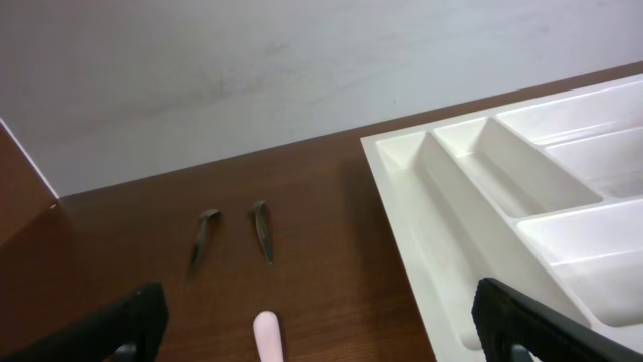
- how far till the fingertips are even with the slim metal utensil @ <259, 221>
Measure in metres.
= 0.289
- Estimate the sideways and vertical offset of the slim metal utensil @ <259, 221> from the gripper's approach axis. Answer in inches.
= left by 3.2, down by 6.4
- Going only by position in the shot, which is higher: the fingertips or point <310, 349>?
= the fingertips
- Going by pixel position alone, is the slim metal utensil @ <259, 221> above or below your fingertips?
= above
